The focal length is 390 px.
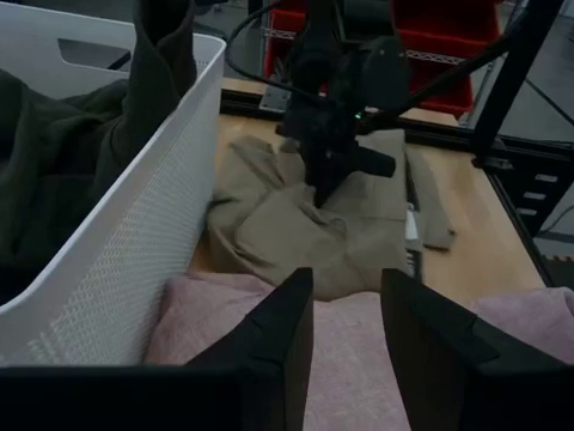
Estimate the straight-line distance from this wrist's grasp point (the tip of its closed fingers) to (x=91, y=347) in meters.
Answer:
0.172

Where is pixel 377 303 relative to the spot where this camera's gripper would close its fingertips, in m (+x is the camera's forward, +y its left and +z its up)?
(0.230, -0.063, -0.058)

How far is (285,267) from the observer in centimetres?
43.3

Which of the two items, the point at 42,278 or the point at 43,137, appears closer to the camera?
the point at 42,278

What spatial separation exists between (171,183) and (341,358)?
0.598 ft

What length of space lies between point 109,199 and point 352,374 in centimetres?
18.7

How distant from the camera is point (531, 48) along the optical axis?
637 mm

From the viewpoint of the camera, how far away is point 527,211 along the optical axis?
83.3cm

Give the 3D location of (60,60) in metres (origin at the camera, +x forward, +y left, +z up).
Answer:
(0.443, 0.249, 0.171)

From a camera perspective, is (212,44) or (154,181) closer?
(154,181)

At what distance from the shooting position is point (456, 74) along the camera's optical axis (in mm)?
685

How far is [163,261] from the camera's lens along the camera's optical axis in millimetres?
330

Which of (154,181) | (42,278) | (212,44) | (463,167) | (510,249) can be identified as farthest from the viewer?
(463,167)

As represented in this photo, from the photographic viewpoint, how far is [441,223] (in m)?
0.575

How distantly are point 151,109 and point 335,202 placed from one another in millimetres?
293

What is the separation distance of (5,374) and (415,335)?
0.218 feet

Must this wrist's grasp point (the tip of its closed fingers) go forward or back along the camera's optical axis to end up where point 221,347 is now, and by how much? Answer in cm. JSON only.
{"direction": "back", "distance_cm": 4.4}

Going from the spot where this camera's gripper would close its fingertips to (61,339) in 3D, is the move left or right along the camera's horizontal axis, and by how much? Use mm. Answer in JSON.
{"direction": "left", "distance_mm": 120}

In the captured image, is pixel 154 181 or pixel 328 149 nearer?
pixel 154 181

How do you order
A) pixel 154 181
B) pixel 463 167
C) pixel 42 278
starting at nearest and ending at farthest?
pixel 42 278
pixel 154 181
pixel 463 167

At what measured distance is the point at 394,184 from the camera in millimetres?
527

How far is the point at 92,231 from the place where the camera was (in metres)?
0.189

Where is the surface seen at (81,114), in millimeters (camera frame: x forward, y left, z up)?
(355, 181, 89)

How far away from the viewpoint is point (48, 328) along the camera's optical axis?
0.169 meters

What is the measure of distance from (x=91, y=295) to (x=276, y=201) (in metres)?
0.309

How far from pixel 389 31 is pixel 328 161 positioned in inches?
7.01

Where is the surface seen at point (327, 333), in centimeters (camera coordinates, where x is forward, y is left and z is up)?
(28.2, -3.0, -8.6)
